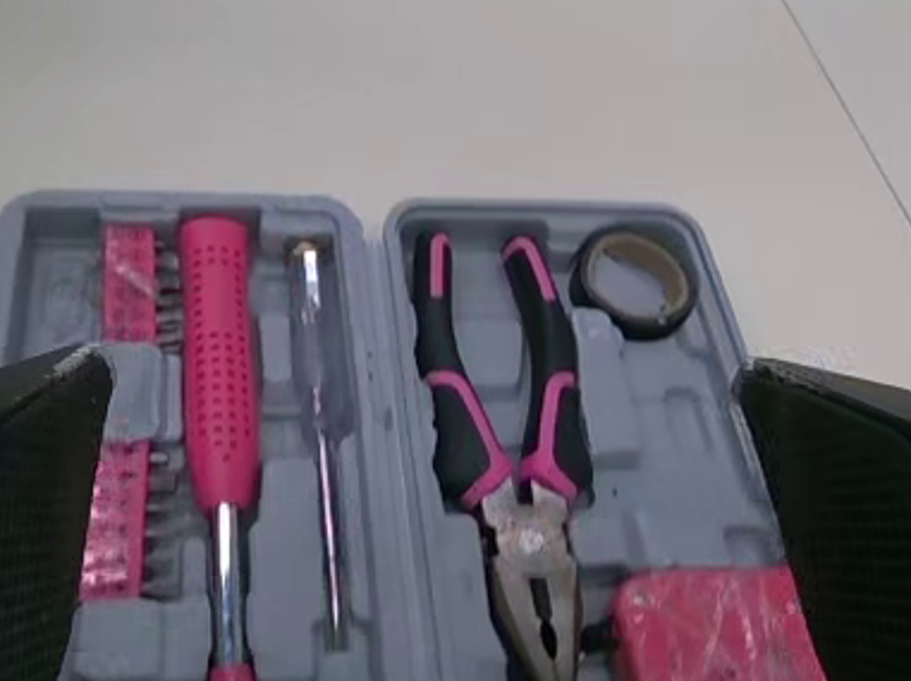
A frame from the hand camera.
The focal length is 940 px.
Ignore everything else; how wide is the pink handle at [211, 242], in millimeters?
Edge to edge, the pink handle at [211, 242] spans 21 mm.
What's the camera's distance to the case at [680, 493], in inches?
The case at [680, 493] lies at roughly 11.5 in from the camera.
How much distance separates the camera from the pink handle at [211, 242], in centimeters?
The z-distance from the camera to the pink handle at [211, 242] is 30.6 cm.
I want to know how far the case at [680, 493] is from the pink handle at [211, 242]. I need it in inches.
Straight-line distance, the case at [680, 493] to the pink handle at [211, 242]: 6.7 in.
